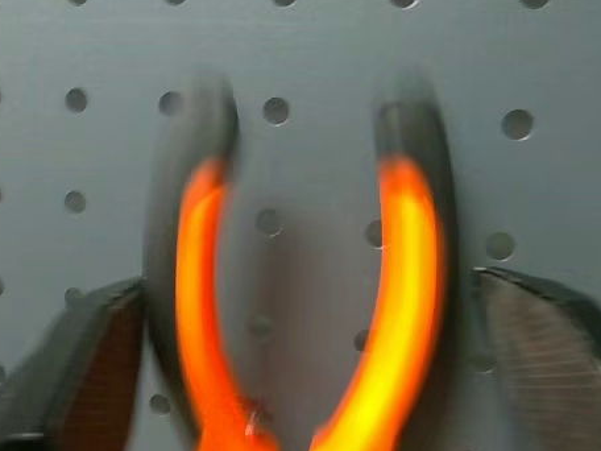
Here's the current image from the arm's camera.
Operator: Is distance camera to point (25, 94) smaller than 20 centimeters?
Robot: yes
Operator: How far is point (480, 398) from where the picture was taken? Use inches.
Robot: I'd say 4.4 inches.
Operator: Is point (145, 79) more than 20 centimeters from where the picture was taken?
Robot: no
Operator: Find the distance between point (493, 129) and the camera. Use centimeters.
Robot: 10.7 centimeters or so.
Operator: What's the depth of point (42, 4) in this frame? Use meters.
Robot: Maybe 0.117 meters.
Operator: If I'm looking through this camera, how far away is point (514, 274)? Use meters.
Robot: Roughly 0.097 meters from the viewpoint.
